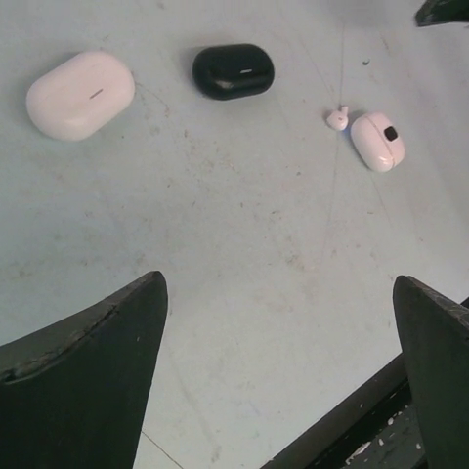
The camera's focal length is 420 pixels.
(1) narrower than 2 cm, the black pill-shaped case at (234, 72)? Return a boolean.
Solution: false
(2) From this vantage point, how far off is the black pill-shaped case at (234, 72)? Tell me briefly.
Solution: Looking through the camera, the black pill-shaped case at (234, 72) is about 30.0 cm away.
